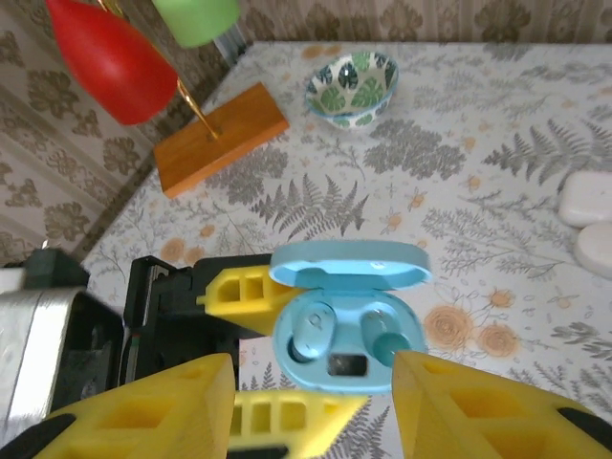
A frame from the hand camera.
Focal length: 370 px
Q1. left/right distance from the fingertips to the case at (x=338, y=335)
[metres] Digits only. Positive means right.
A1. 0.011

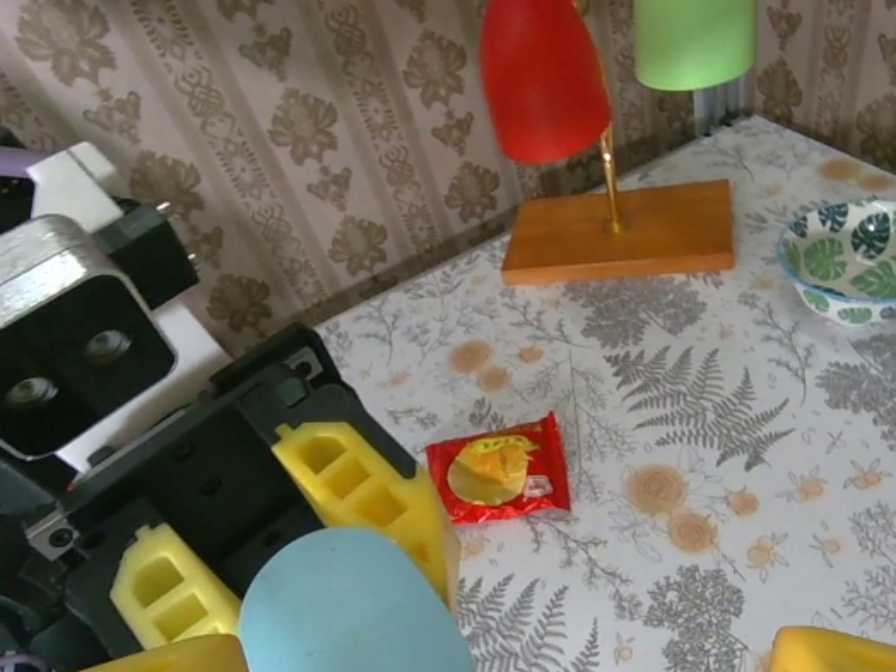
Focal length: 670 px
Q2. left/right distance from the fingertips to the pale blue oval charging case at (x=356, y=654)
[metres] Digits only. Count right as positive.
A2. -0.030

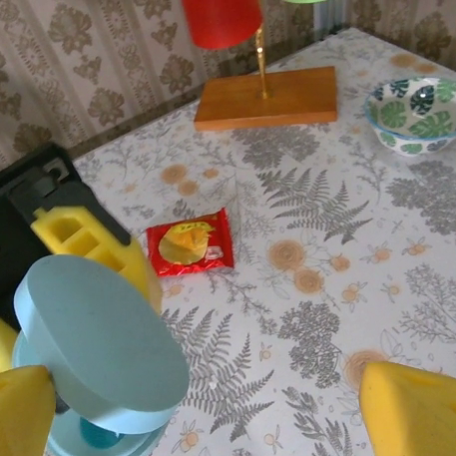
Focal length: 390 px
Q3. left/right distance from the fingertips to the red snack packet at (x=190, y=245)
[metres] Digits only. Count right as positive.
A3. -0.013

